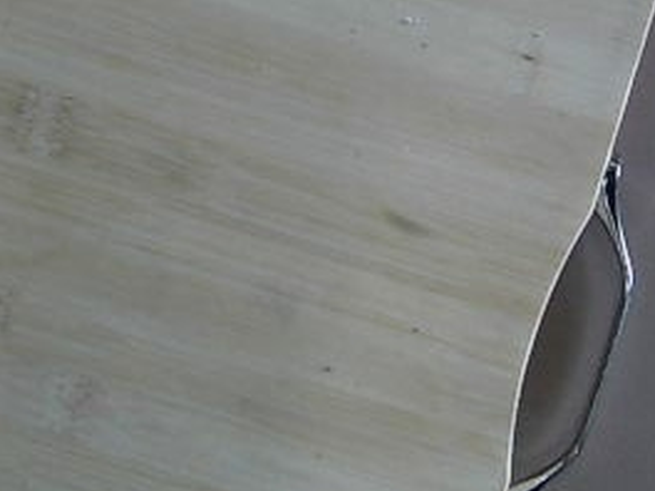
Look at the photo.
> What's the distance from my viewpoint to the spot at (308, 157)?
332 millimeters
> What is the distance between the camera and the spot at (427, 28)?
324 millimeters
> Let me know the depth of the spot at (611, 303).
337 millimeters
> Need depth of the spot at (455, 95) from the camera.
325 millimeters
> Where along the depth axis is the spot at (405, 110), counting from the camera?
328 millimeters
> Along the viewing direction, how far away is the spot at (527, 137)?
325 millimeters
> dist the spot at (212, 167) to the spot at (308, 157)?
28 millimeters
